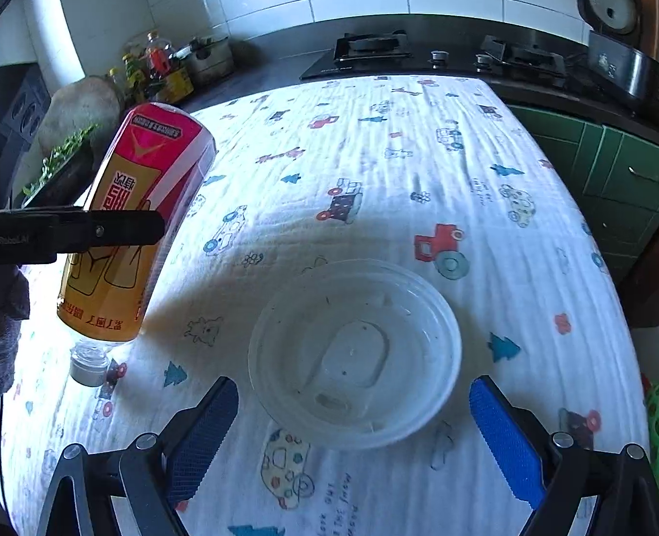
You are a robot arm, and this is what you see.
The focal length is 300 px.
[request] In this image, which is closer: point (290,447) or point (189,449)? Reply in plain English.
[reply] That's point (189,449).
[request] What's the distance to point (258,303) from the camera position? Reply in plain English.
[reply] Estimated at 6.9 inches.
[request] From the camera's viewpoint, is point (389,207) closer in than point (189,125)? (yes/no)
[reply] No
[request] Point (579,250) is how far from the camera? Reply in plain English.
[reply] Maybe 6.0 inches.
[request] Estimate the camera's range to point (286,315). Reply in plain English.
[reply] Close to 5.8 inches.
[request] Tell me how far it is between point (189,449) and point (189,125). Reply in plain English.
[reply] Roughly 6.4 inches in a straight line.
